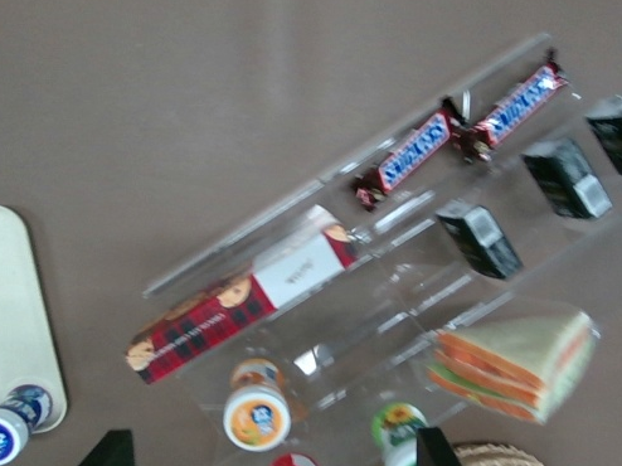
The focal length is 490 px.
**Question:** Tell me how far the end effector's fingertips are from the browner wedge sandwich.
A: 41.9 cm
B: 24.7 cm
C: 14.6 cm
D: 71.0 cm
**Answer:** B: 24.7 cm

